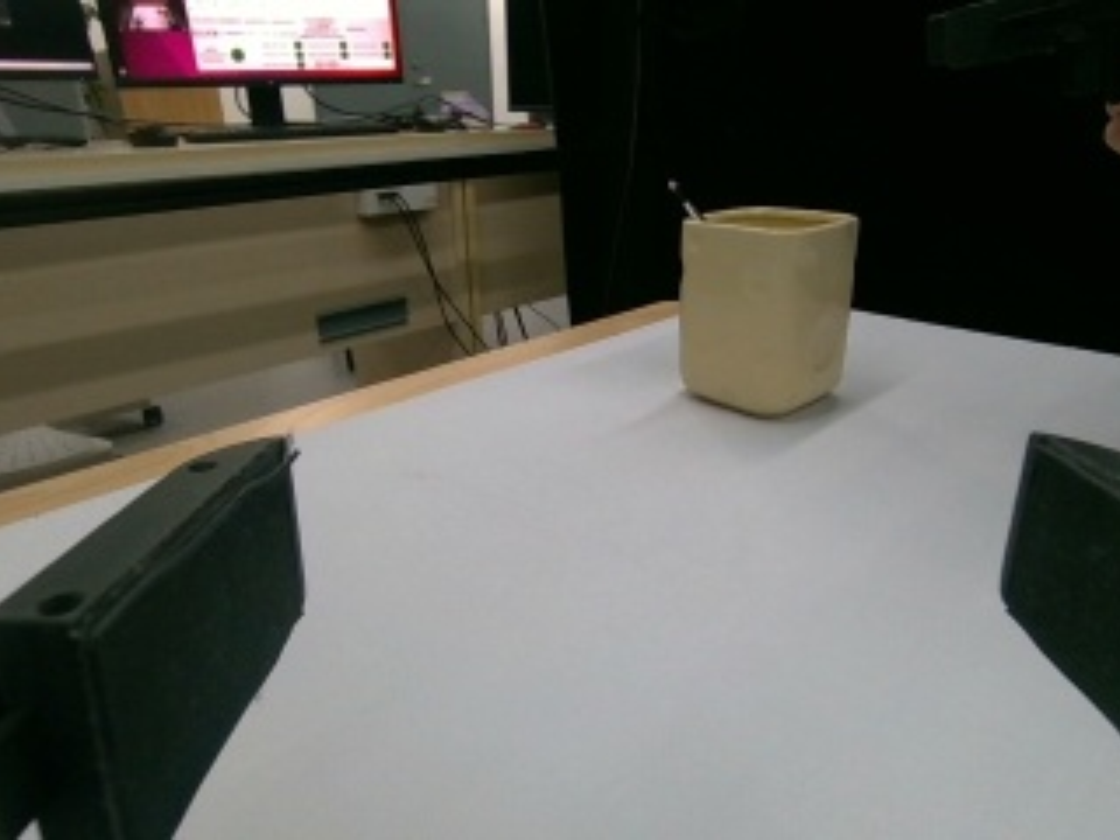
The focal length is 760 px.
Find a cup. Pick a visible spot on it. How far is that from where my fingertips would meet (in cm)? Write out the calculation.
Where the fingertips would meet: at (637, 464), depth ≈ 11.2 cm
Cup: at (768, 306), depth ≈ 41.1 cm
Forward = object depth - fingertip depth = 41.1 - 11.2 = 29.9 cm
Right of the fingertips ≈ 10.0 cm
Down from the fingertips ≈ -6.8 cm
Distance = √(forward² + right² + down²) = √(29.9² + 10.0² + (-6.8)²) = 32.3 cm
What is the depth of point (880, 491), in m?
0.36
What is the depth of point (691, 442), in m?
0.42
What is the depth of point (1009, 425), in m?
0.43
